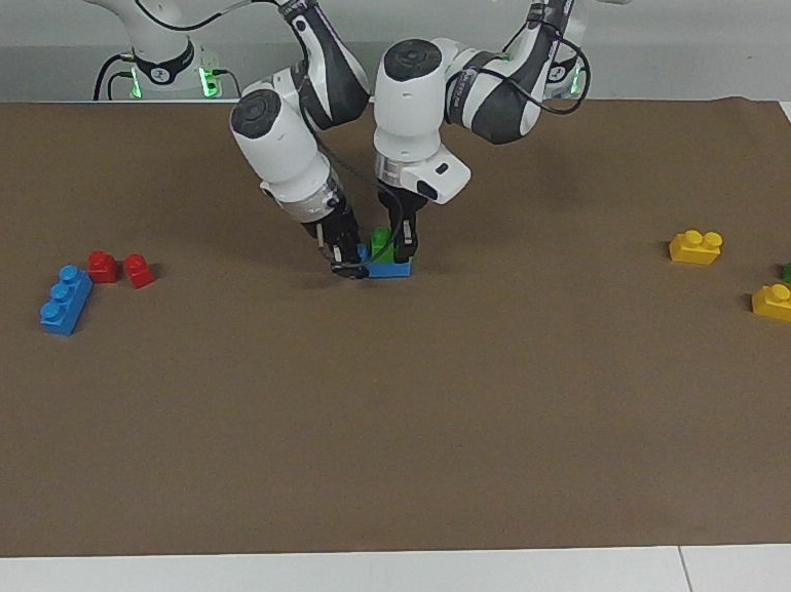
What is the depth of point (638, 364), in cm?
92.5
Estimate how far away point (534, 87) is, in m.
0.762
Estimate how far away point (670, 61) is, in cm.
202.9
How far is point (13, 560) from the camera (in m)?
0.769
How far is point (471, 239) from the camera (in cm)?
105.5
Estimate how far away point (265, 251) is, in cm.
103.7
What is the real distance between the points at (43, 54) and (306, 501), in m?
1.647
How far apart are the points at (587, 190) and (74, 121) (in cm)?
95.7
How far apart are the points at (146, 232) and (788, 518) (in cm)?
101.0
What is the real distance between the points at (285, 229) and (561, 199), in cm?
48.4
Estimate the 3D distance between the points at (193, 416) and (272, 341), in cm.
15.1
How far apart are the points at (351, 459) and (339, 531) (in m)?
0.091
